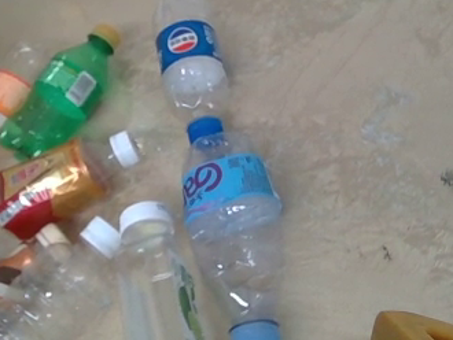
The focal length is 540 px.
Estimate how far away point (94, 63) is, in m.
0.533
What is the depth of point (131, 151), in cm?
46.2
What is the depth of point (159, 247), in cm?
38.7
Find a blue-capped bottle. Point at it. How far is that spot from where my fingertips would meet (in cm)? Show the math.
Where the fingertips would meet: at (179, 336), depth ≈ 9.4 cm
Blue-capped bottle: at (192, 69), depth ≈ 46.4 cm
Forward = object depth − fingertip depth = 46.4 − 9.4 = 37.0 cm
Right of the fingertips ≈ 1.4 cm
Down from the fingertips ≈ -9.6 cm
Total distance = √(forward² + right² + down²) = √(37.0² + 1.4² + (-9.6)²) = 38.3 cm
